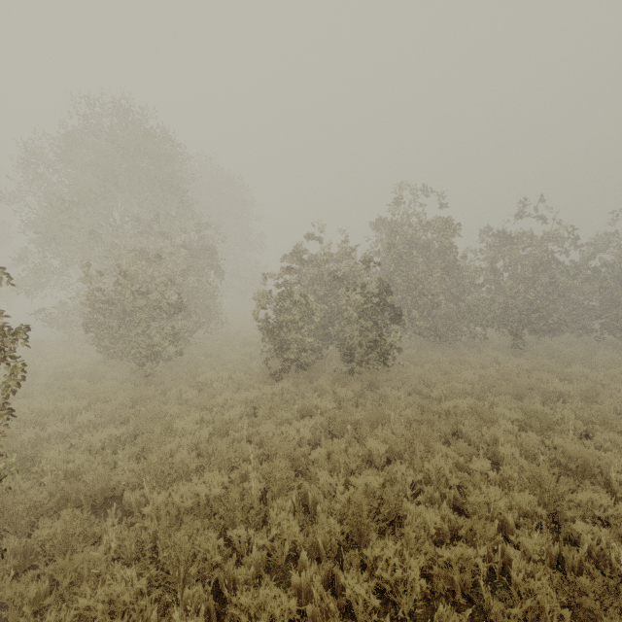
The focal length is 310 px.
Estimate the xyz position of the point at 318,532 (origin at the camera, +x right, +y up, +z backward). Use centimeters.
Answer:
(10, -301, -423)

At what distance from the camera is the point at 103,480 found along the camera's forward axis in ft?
17.3

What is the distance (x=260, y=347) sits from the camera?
589 inches

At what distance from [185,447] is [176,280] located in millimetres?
8961

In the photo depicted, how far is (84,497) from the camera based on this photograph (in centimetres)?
530

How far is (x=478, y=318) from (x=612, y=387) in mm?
5810

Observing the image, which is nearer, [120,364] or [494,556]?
[494,556]

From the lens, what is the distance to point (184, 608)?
3467mm

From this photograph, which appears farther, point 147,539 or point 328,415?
point 328,415

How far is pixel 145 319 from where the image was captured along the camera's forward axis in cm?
1049

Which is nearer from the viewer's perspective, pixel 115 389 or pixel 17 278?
pixel 115 389

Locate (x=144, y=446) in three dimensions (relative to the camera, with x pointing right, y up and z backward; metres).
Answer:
(-3.68, -2.99, -6.86)

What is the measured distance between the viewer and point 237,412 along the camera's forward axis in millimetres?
7652

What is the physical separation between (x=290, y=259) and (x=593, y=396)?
10.5 m

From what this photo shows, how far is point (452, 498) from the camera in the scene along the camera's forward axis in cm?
523

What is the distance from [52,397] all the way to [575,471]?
1234cm

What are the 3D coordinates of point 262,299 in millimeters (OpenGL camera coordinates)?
(-1590, 369, -10281)

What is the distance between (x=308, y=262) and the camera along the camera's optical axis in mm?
12086

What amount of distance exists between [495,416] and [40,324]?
106 feet

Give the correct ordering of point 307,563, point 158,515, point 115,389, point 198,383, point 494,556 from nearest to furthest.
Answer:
point 307,563 → point 494,556 → point 158,515 → point 115,389 → point 198,383

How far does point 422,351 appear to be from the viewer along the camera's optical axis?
1503 centimetres

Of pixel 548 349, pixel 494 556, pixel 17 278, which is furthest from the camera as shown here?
pixel 17 278

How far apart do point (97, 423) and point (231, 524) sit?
16.0ft
